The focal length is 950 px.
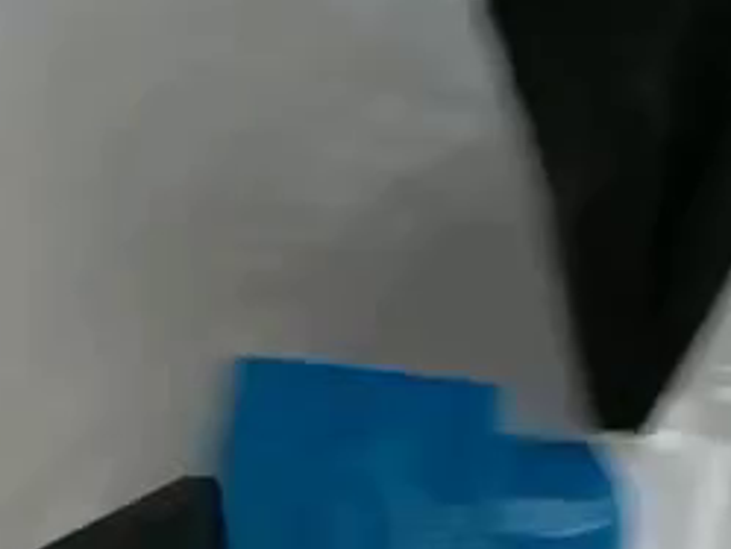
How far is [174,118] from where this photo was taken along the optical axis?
0.196 m

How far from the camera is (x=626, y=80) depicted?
119 millimetres

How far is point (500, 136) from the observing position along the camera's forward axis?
0.640 ft

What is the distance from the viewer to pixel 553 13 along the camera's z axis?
11.5 cm

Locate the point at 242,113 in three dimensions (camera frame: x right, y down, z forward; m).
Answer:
(-0.024, -0.031, 0.197)

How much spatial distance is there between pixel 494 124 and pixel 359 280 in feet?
0.151

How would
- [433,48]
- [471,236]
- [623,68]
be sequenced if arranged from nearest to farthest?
[623,68]
[471,236]
[433,48]

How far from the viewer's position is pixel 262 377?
0.126 m

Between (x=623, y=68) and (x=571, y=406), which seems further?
(x=571, y=406)

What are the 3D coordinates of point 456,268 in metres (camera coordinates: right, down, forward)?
(0.017, -0.001, 0.179)

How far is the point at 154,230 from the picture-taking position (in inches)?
7.16

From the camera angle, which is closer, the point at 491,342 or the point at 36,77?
the point at 491,342

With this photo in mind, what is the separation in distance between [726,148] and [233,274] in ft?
0.300

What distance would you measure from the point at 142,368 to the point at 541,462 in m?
0.074

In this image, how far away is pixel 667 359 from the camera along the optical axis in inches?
5.29

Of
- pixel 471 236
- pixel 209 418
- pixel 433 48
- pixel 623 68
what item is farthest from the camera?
pixel 433 48

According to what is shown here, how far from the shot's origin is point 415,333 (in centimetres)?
17.1

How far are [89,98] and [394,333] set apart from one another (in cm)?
7.8

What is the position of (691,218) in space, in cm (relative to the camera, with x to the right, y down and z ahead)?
(4.4, -0.8, 12.6)

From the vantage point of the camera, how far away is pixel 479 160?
19.2 cm

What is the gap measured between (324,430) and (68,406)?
60 mm

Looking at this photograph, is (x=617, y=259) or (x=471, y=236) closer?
(x=617, y=259)

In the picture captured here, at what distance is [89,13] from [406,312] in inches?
3.70
